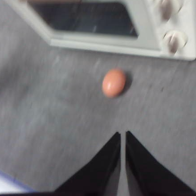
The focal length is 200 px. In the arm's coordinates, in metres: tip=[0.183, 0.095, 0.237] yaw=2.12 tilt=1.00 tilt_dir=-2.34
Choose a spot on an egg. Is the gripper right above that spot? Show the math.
Egg: pixel (113, 82)
Going straight down, the gripper lands at: (175, 186)
Error right in the picture ≈ -0.083 m
Error up in the picture ≈ 0.174 m
Picture right, in the arm's axes = (cos(yaw), sin(yaw)) = (cos(2.12), sin(2.12)) = (-0.522, 0.853)
Picture up, in the arm's axes = (-sin(yaw), cos(yaw)) = (-0.853, -0.522)
Move = error right · picture right + error up · picture up = -0.083 · (-0.522, 0.853) + 0.174 · (-0.853, -0.522) = (-0.105, -0.162) m
New position = tip + move = (0.183, 0.095) + (-0.105, -0.162) = (0.078, -0.067) m
Length of the move = √((-0.105)² + (-0.162)²) = 0.193 m
Lined up (within 0.02 m)? 0.193 ≥ 0.02, so no
